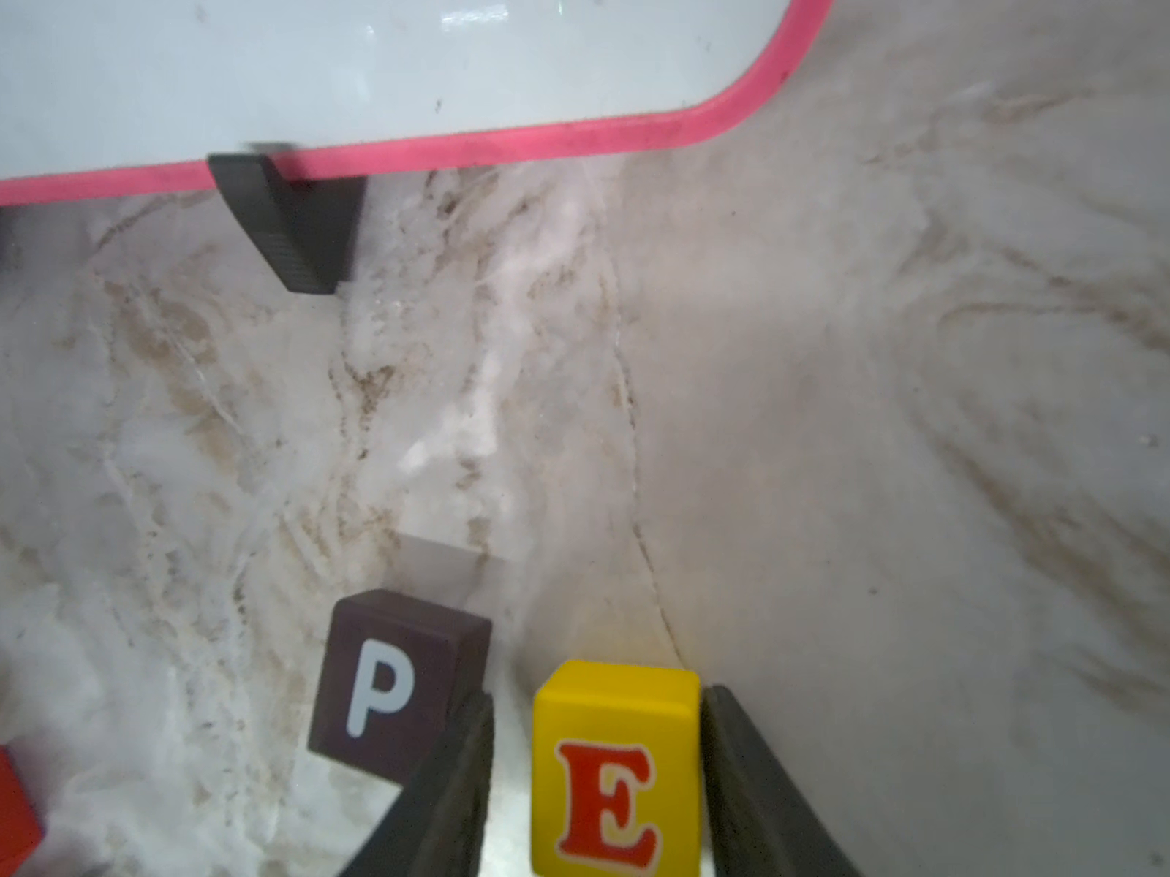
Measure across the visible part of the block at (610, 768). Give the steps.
Real size ≈ 2.8 cm
Edges: (532, 768), (700, 768)
Size in pixels = 700 - 532 = 168 px
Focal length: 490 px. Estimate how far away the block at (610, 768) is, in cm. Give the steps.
Distance from the camera = focal length · real size / size in pixels = 490 · 2.8 / 168 = 8.2 cm
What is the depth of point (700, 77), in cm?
8.4
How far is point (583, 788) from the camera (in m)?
0.082
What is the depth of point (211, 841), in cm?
12.0
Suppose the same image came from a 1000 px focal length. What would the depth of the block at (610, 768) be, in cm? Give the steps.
Distance from the camera = focal length · real size / size in pixels = 1000 · 2.8 / 168 = 16.7 cm
